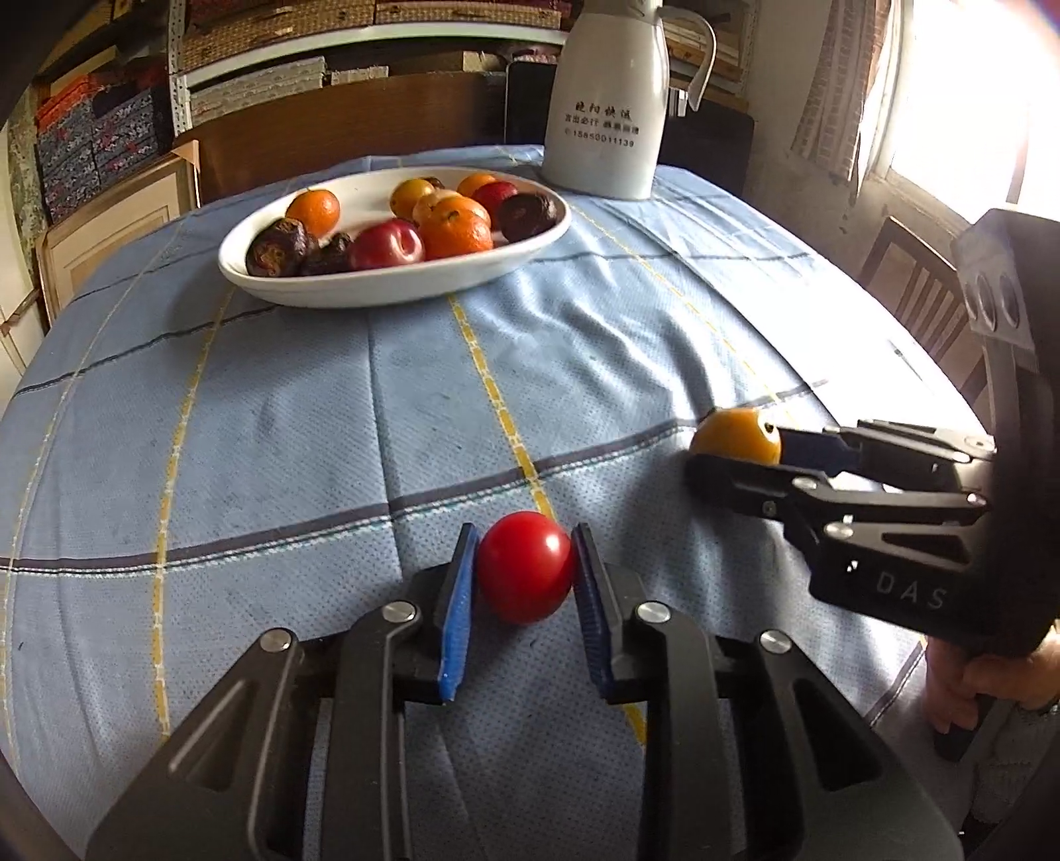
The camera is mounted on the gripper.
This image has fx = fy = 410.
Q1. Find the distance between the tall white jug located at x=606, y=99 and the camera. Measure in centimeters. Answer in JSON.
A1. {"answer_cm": 31.6}

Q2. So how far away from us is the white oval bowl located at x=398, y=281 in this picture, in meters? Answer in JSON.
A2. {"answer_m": 0.177}

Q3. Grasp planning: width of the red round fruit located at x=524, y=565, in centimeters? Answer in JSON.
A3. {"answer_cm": 3.0}

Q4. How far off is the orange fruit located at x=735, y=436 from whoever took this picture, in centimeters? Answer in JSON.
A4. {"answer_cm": 13.5}

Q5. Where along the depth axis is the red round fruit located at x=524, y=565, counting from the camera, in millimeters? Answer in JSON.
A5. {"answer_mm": 102}

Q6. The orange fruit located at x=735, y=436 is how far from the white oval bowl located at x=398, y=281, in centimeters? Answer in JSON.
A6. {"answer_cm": 16.1}

